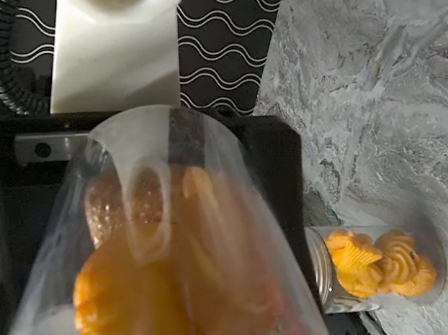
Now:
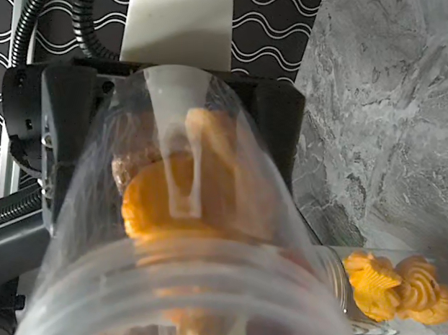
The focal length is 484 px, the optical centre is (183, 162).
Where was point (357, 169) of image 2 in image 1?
[329, 154]
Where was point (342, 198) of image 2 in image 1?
[317, 184]
